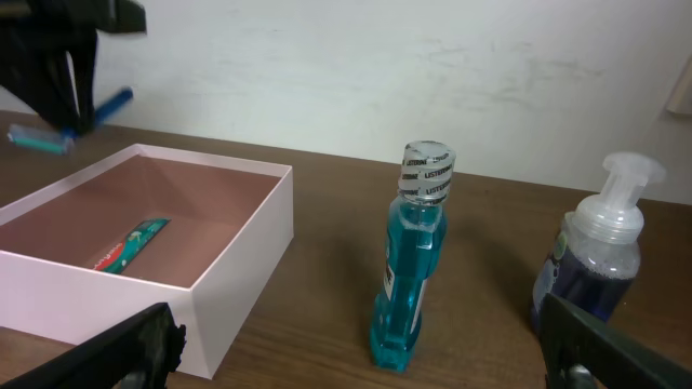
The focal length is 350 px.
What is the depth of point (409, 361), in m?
0.284
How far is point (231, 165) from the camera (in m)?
0.378
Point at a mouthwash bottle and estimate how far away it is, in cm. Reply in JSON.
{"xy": [412, 259], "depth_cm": 21.6}
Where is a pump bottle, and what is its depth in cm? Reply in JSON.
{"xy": [589, 269], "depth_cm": 25.6}
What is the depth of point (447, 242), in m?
0.431
